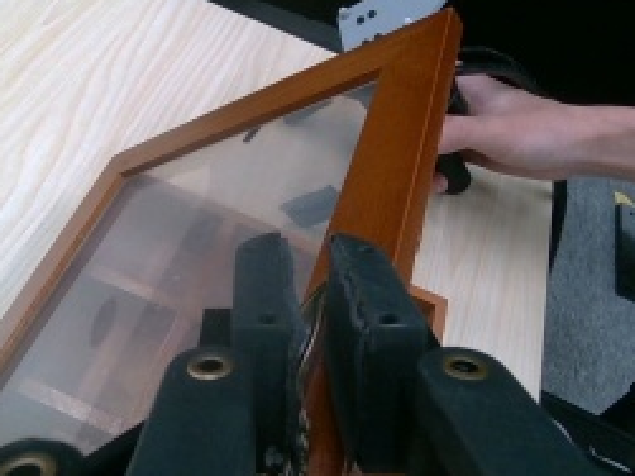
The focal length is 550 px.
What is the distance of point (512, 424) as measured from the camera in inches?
2.53

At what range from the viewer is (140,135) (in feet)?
1.278

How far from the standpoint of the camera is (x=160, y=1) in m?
0.480

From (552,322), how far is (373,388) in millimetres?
1486

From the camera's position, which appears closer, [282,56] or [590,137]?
[590,137]

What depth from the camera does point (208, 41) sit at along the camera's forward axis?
18.40 inches

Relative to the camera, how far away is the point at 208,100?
427mm

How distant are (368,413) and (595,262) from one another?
170.3 centimetres

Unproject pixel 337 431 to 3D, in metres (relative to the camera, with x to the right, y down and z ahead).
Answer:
(0.003, 0.033, 0.095)

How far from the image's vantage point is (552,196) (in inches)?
19.25

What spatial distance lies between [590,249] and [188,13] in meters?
1.464

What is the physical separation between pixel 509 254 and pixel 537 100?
0.117m

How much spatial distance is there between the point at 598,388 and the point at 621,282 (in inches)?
13.76

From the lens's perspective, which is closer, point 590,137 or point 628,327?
point 590,137

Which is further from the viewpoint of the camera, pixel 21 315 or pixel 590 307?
pixel 590 307

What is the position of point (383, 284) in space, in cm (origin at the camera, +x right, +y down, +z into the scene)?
(1.0, 0.8, 9.0)

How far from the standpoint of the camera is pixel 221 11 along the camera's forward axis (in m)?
0.496

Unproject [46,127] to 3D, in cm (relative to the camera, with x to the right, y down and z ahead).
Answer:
(-19.1, -7.8, 36.9)

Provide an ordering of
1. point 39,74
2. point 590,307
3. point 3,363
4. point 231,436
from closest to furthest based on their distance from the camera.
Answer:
1. point 231,436
2. point 3,363
3. point 39,74
4. point 590,307

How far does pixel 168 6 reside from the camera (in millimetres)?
478

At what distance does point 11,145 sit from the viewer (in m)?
0.352

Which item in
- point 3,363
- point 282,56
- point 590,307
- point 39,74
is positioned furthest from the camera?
point 590,307

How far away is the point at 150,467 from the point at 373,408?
36 millimetres
